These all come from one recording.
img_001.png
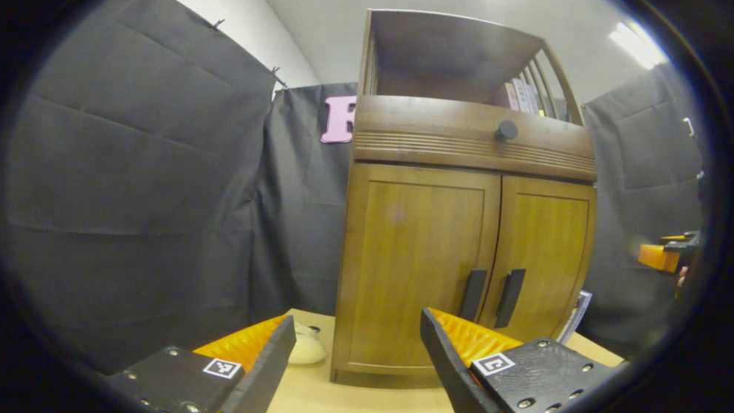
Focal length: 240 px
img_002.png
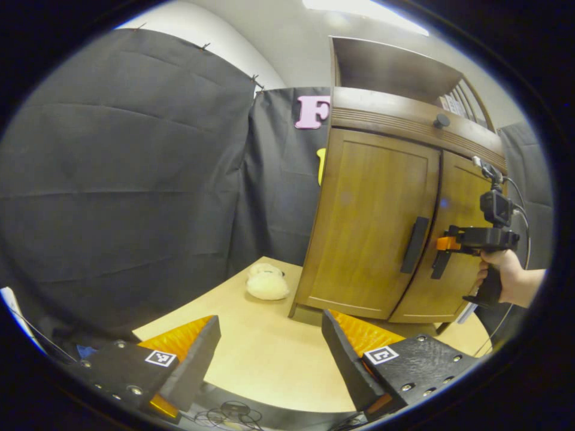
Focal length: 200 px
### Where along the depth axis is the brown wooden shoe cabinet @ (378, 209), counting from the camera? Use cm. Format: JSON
{"estimate_cm": 38.6}

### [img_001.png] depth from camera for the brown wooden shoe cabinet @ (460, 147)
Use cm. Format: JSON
{"estimate_cm": 34.4}

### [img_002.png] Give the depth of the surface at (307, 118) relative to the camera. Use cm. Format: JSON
{"estimate_cm": 106.3}

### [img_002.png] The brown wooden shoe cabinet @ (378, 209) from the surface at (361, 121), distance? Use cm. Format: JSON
{"estimate_cm": 22.3}

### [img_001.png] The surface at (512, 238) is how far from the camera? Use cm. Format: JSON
{"estimate_cm": 33.6}

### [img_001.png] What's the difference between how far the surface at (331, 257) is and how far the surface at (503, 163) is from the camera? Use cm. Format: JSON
{"estimate_cm": 68.9}

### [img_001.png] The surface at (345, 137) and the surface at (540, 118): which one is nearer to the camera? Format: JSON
{"estimate": "surface at (540, 118)"}

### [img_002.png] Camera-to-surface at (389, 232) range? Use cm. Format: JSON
{"estimate_cm": 38.7}

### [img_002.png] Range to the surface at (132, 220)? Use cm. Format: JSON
{"estimate_cm": 58.6}

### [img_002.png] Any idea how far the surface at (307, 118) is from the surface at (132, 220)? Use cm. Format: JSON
{"estimate_cm": 114.8}

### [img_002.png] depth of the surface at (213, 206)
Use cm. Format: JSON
{"estimate_cm": 99.8}

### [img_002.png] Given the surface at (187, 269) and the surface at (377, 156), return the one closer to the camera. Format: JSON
{"estimate": "surface at (377, 156)"}

